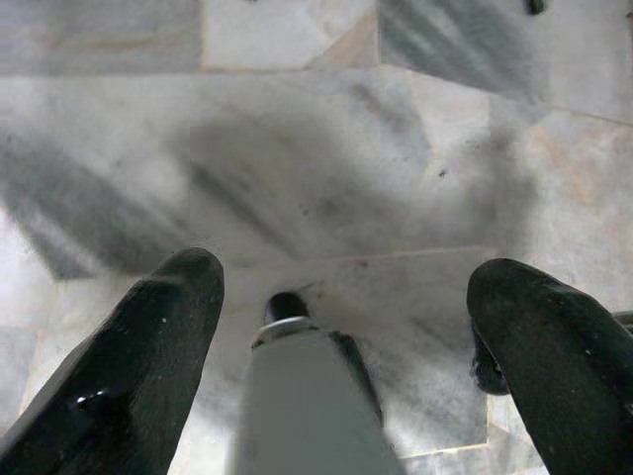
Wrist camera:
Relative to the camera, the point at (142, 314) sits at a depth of 66mm.
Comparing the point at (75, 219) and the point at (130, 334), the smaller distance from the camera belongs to the point at (130, 334).
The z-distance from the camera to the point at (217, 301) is 95mm.
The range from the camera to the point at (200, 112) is 640mm.
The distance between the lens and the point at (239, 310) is 623mm.
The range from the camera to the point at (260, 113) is 649mm.
